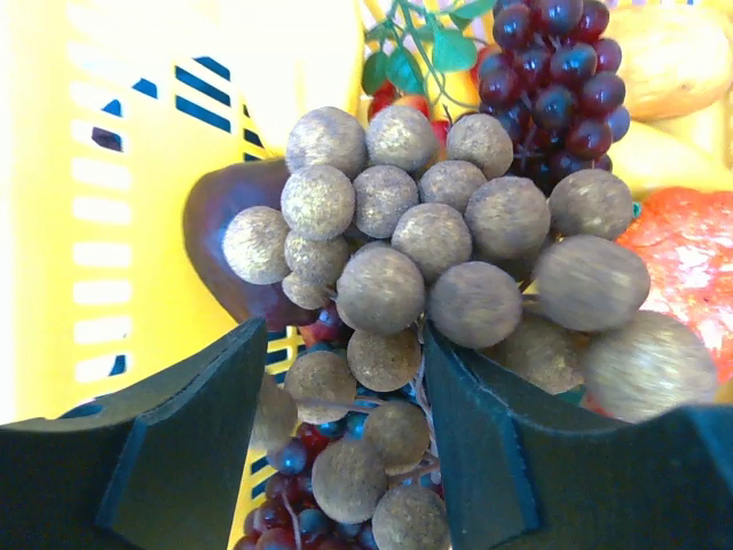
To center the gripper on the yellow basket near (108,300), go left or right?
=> Left.
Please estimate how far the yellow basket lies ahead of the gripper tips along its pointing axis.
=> 0.030 m.
